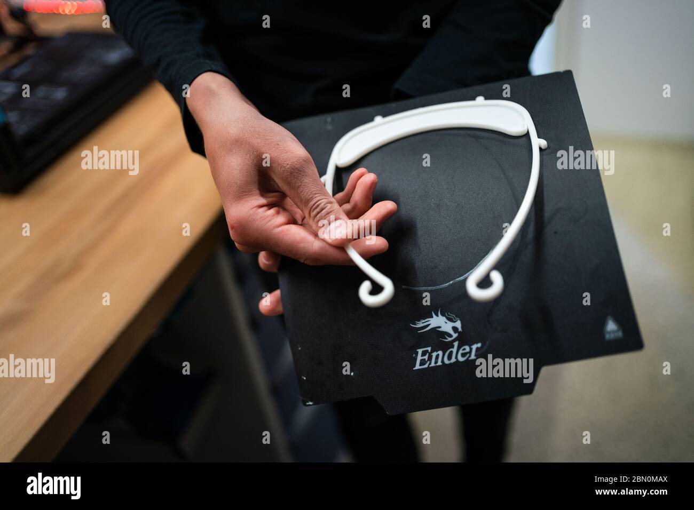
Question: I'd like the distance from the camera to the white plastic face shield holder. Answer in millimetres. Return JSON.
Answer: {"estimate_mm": 478}

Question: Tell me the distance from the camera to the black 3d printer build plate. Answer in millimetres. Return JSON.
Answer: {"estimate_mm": 433}

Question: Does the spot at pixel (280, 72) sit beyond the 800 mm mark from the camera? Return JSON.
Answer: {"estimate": false}

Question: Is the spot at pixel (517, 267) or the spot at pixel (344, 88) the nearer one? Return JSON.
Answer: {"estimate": "spot at pixel (517, 267)"}

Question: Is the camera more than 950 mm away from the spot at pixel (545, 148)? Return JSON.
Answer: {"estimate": false}

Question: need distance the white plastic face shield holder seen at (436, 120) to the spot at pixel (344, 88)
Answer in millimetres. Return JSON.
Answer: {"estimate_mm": 127}

